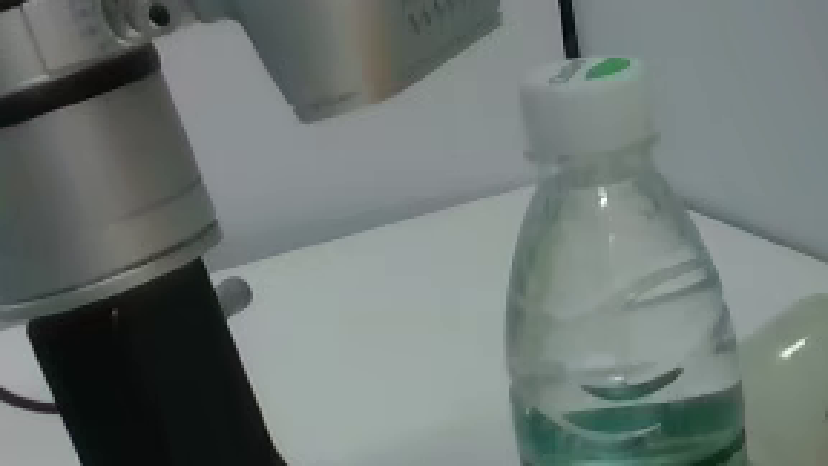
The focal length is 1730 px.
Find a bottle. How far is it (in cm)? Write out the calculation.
Location: (628, 418)
Opposite edges: (513, 414), (741, 388)
Apparent size = √((741 − 513)² + (414 − 388)²) = 229 px
True size ≈ 5.9 cm
Distance from the camera = focal length × true size ÷ apparent size = 1730 × 5.9 ÷ 229 = 44.6 cm
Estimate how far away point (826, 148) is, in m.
0.779
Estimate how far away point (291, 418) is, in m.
0.718
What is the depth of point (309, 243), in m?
0.957
